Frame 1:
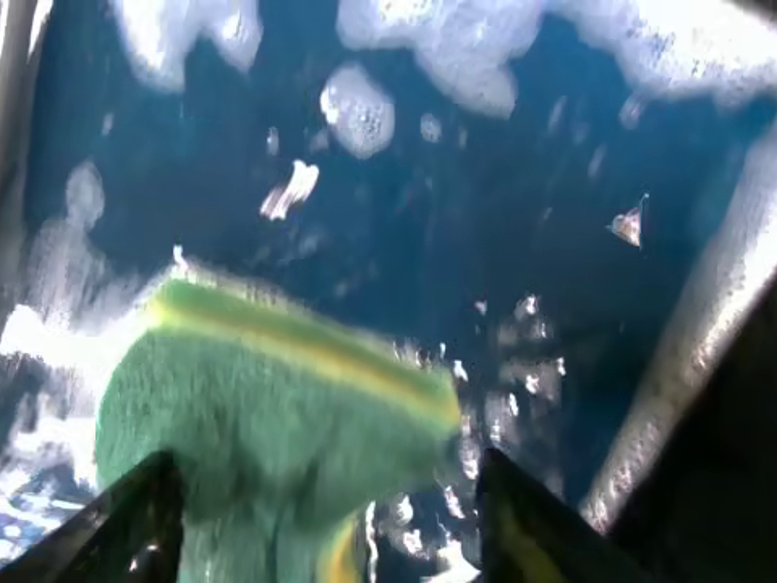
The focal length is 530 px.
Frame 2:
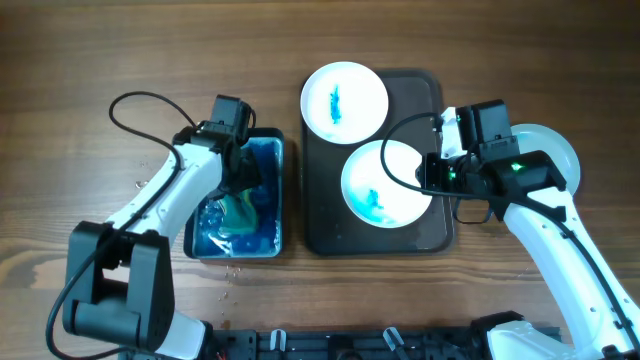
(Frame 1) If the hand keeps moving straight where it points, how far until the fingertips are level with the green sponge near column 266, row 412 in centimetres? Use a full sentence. The forward offset of the green sponge near column 266, row 412 from the gripper's fingertips along the tool axis is 0.9 cm.
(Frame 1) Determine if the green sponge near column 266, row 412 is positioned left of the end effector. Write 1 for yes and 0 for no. 1
